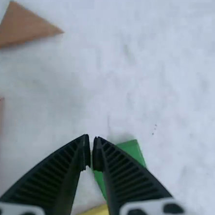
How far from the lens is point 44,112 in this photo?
152mm

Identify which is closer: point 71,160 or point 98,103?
point 71,160

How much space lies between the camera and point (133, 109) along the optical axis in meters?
0.147

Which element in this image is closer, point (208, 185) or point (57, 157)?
point (57, 157)

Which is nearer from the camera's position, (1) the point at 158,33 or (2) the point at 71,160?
(2) the point at 71,160

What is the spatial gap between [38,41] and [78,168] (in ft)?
0.279

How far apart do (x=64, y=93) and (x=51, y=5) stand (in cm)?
5.6

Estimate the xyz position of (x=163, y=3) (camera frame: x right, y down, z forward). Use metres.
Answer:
(0.033, -0.062, 0.133)

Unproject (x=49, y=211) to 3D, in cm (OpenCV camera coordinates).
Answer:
(-2.1, 3.8, 7.8)

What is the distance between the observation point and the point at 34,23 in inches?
5.40

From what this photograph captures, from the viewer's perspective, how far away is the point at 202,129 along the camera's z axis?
5.77 inches

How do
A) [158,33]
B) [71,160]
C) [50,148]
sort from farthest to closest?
1. [50,148]
2. [158,33]
3. [71,160]

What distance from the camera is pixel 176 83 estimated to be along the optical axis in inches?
5.57

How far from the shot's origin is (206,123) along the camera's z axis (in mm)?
146

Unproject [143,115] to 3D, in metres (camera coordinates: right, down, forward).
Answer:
(0.024, 0.005, 0.147)

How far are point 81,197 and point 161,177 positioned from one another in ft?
0.200

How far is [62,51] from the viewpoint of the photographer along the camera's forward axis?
0.467 feet

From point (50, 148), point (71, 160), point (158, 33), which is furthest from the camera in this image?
point (50, 148)

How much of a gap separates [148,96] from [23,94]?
0.278ft

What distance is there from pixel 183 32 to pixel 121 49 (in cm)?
3.8

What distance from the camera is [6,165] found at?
0.162 meters

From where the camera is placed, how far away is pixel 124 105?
0.147 meters

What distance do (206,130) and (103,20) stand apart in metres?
0.097
